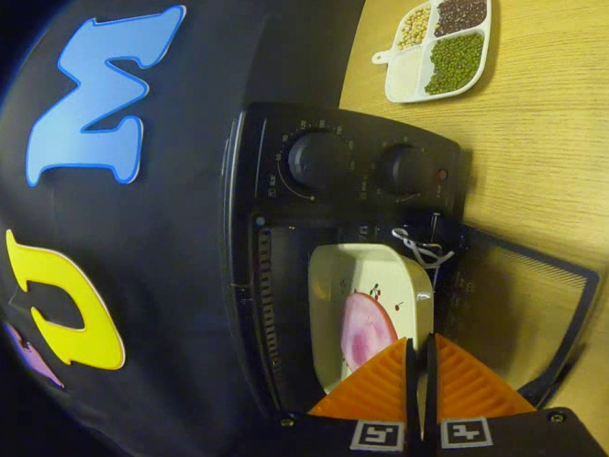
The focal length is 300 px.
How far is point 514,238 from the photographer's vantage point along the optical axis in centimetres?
18.2

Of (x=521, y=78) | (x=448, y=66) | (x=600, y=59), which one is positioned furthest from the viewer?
(x=448, y=66)

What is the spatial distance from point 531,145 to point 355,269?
0.558 ft

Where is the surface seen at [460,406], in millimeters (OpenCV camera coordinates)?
(44, 69, 71)

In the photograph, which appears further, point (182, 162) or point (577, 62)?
point (182, 162)

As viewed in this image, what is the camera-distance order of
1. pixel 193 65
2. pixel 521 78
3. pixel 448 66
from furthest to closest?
pixel 193 65
pixel 448 66
pixel 521 78

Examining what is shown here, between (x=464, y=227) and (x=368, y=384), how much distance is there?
15.4 cm

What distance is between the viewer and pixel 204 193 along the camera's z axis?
1.526 feet

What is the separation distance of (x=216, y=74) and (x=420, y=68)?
0.33 meters

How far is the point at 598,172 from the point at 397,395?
18.9 centimetres

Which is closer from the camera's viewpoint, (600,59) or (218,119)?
(600,59)

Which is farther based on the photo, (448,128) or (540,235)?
(448,128)

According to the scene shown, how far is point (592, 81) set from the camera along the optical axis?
99 mm

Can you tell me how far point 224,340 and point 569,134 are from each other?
1.896ft

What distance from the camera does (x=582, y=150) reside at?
12.0 cm

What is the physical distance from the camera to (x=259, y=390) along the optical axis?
207 millimetres

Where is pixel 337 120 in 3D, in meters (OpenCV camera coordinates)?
(0.017, -0.074, 0.169)

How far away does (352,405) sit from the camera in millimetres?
86

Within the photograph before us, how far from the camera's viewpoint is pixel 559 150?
0.449ft

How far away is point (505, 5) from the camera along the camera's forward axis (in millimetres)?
148

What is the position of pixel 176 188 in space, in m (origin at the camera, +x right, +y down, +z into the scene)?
(-0.218, -0.068, 0.450)

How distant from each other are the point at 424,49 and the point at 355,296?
289 mm

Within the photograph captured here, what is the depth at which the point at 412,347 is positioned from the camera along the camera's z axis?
4.79 inches
